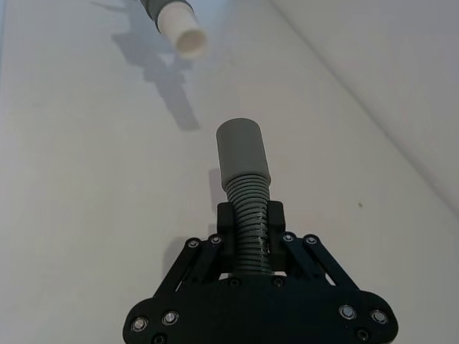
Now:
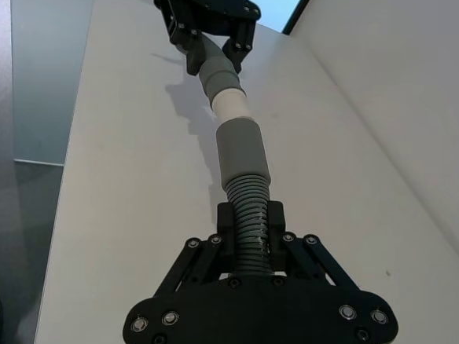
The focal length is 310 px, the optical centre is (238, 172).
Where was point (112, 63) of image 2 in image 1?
[46, 14]
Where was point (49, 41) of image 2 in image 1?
out of view
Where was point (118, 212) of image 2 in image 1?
[74, 168]
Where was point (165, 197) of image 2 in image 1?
[125, 148]
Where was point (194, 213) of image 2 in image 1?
[159, 160]
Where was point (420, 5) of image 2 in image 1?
out of view
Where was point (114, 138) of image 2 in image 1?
[59, 93]
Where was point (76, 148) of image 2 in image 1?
[16, 106]
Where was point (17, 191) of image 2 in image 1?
out of view
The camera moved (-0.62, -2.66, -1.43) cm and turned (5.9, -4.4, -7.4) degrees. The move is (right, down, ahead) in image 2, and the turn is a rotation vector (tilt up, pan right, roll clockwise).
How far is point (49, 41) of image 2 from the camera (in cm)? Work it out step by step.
Same point in image 1: out of view, so can't triangulate
Estimated depth ~ 106.9 cm
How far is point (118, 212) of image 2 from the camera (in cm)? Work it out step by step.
Same point in image 1: (74, 168)
Lens distortion: small
With the camera's turn undone = (74, 168) rotated by (-5.9, 4.4, 7.4) degrees = (103, 181)
Disparity in y = 181 - 212 = -31 px
Pixels from centre = 181 - 172 = 9 px
Depth = (focal length * move down - pixels from centre * move ahead) / disparity = (310 * (-2.66) - 9 * (-1.43)) / (-31) = (-824.6 - (-12.87)) / (-31) = -811.73 / (-31) = 26.2 cm
